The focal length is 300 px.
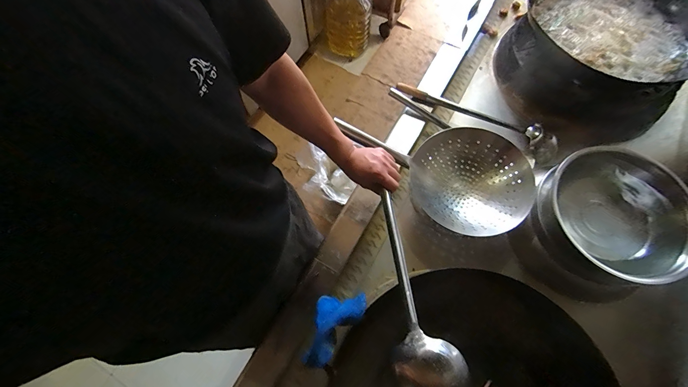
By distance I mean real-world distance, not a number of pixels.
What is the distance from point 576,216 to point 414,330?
56.8 cm

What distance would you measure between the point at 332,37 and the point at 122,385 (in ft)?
7.403

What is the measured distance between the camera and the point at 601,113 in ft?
2.556

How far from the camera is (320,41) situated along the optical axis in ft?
6.759

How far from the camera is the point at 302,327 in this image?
0.681 m

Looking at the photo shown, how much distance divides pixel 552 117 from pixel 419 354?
78.3 cm

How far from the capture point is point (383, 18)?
2021 mm

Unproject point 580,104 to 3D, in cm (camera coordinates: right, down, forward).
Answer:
(64.1, -24.2, 80.3)

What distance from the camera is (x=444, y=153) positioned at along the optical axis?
0.853 metres

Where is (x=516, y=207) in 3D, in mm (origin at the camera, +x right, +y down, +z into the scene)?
(430, 34, 737)

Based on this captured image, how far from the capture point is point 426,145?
0.854 meters

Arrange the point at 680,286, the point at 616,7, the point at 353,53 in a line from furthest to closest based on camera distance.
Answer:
the point at 353,53 → the point at 616,7 → the point at 680,286

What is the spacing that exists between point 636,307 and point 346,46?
201.5 centimetres

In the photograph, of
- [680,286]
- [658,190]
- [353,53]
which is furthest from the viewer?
[353,53]

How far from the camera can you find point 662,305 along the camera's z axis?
618 mm

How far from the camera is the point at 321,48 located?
2056 mm

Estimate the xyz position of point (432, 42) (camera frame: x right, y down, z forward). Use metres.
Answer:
(0.640, -1.088, 2.135)

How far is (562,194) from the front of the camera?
77.1 cm

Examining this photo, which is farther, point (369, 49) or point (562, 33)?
point (369, 49)

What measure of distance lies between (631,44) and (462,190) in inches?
23.57

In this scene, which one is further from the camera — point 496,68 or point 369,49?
point 369,49

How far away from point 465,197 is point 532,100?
37.1 cm

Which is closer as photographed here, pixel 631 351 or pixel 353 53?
pixel 631 351
